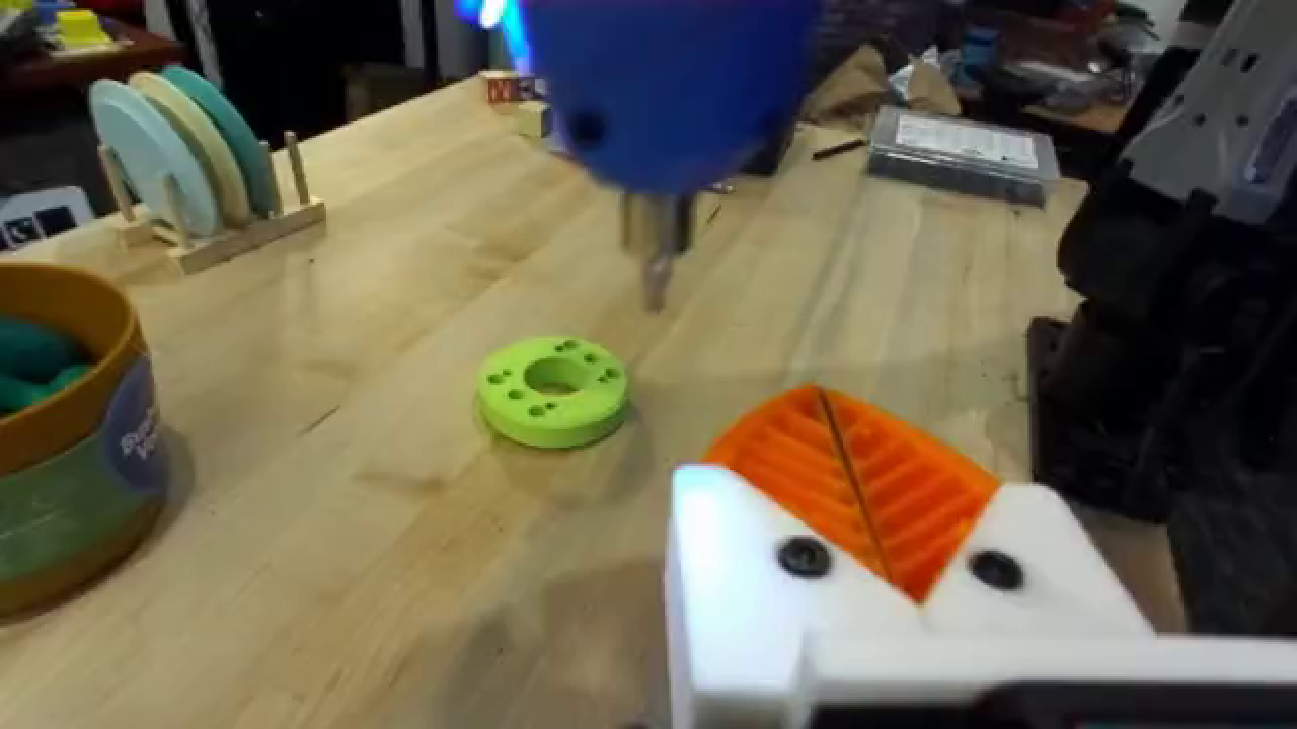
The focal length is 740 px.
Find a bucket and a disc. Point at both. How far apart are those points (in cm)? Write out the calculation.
Bucket: at (59, 466), depth ≈ 27.9 cm
Disc: at (552, 389), depth ≈ 44.8 cm
Gap in the image plane ≈ 16.8 cm
Depth gap = 44.8 - 27.9 = 16.9 cm
Straight-line distance = sqrt(gap in the image plane^2 + depth gap^2) = sqrt(16.8^2 + 16.9^2) = 23.8 cm
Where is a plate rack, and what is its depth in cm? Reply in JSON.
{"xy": [199, 256], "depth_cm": 53.1}
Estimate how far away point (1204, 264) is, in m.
0.360
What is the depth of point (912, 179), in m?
0.800
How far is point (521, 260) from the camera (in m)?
0.588
